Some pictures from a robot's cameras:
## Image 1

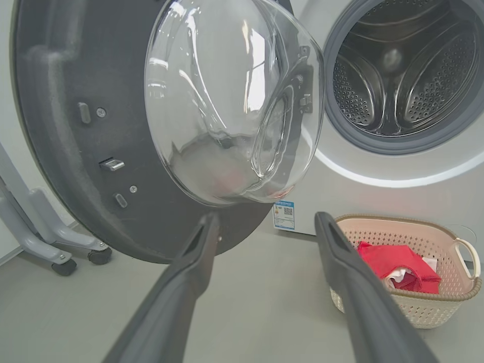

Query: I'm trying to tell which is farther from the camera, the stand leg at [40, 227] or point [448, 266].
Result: the stand leg at [40, 227]
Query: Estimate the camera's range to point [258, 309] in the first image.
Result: 52.3cm
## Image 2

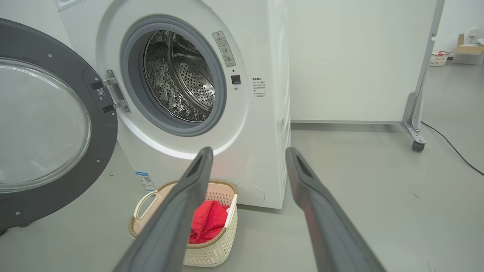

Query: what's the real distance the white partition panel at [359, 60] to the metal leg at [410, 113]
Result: 37.2cm
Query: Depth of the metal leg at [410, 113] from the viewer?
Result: 88.8cm
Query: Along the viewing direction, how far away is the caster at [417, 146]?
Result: 79.1cm
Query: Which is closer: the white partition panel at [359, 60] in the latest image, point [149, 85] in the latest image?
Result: point [149, 85] in the latest image
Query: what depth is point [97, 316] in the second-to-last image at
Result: 51.6cm
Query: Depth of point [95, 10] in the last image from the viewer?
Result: 40.6cm
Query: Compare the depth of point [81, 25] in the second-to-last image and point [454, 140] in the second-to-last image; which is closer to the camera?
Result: point [81, 25] in the second-to-last image
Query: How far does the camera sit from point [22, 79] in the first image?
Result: 18.3cm
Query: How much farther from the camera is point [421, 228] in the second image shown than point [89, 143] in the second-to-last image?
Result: 29.7cm
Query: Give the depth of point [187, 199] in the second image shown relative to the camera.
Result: 7.8cm
